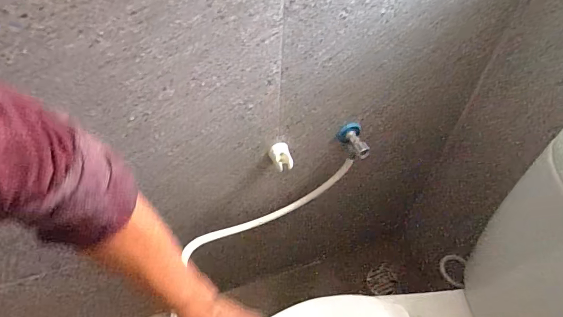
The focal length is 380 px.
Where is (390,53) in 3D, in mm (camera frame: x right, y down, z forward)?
(166, -160, 585)

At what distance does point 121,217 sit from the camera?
1.058 ft

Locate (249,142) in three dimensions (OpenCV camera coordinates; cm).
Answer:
(-5.2, -2.6, 62.6)

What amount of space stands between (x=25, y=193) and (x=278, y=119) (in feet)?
1.321

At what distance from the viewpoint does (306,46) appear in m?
0.518

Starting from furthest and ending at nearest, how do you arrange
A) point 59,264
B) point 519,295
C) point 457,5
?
point 59,264
point 519,295
point 457,5

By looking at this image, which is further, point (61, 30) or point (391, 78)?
point (391, 78)

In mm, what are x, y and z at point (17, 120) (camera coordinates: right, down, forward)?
(-169, -24, 245)

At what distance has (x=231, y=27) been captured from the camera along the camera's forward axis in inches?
18.10

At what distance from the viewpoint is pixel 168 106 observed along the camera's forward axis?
0.518m

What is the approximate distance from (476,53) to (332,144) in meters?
0.281

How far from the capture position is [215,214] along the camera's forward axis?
0.735 metres

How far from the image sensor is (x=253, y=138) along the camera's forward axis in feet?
2.046

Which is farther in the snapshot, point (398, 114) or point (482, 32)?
point (398, 114)

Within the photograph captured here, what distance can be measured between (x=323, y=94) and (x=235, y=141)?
6.23 inches

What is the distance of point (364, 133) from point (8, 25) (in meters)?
0.539

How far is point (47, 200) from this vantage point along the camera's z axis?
271mm

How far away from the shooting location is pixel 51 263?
0.690 m

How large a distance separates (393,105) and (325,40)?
21.8 cm

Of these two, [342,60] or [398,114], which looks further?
[398,114]

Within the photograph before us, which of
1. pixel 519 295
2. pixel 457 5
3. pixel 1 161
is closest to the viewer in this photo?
pixel 1 161

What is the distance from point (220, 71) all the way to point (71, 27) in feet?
0.574

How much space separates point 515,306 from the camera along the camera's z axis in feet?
2.061
